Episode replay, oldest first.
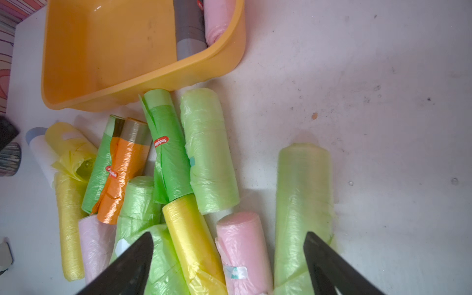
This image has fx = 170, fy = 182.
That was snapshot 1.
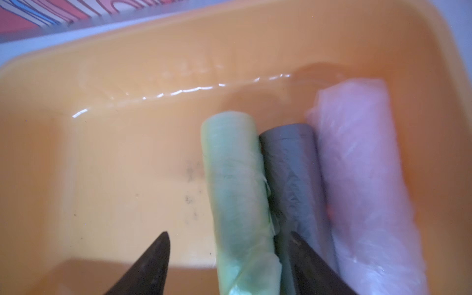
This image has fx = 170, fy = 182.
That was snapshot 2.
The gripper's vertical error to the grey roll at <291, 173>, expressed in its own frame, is two centimetres up.
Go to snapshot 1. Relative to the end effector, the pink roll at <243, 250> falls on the right.
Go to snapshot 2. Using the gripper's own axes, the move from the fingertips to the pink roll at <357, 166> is eight centimetres to the right, three centimetres up and three centimetres forward.
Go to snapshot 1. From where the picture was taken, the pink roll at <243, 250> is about seventeen centimetres away.
